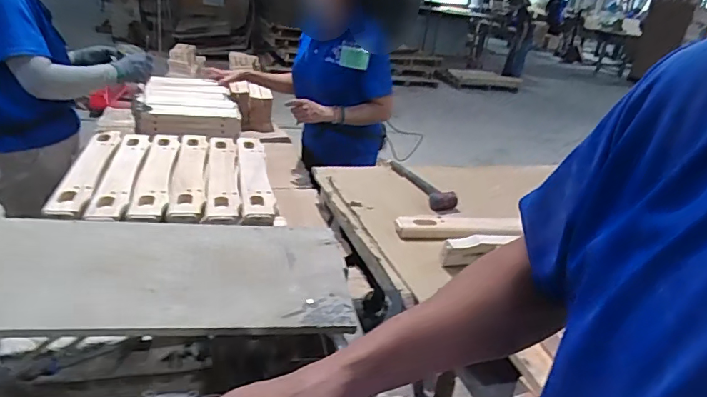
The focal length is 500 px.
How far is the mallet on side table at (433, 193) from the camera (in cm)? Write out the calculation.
Opposite edges: (388, 164), (458, 201)
Actual span ≈ 23.0 cm
Apparent span = √((458 − 388)² + (201 − 164)²) = 79 px
Distance from the camera = focal length × actual span ÷ apparent span = 500 × 23.0 ÷ 79 = 145.6 cm
